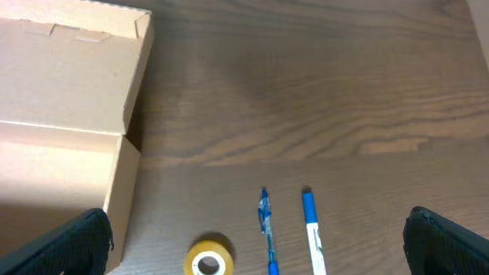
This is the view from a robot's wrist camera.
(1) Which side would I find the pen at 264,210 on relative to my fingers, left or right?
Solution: Right.
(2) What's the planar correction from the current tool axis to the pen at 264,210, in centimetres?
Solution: Right by 1 centimetre, down by 20 centimetres.
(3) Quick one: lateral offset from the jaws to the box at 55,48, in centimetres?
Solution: Left by 22 centimetres.
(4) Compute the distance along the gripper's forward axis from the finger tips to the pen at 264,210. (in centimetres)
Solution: 24 centimetres.
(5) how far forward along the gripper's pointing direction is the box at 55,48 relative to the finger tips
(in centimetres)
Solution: 26 centimetres.
